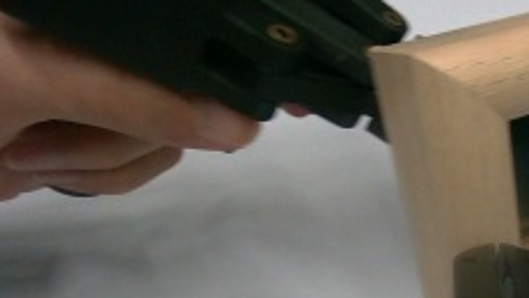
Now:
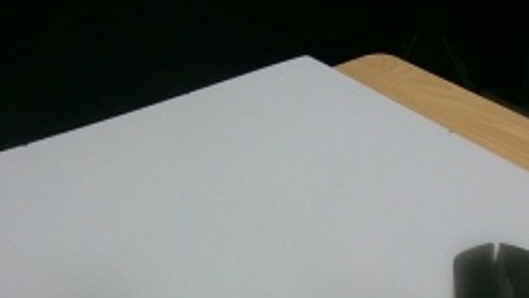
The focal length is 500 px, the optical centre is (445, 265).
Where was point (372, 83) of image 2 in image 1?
out of view
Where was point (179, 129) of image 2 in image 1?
out of view
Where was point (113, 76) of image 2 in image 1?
out of view
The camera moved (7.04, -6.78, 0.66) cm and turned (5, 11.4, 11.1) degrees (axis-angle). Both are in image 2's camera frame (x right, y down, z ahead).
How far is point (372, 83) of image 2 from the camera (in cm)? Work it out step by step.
Same point in image 1: out of view, so can't triangulate
Depth by eye ≈ 50.2 cm
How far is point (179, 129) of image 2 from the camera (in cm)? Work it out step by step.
Same point in image 1: out of view, so can't triangulate
Depth by eye ≈ 39.3 cm
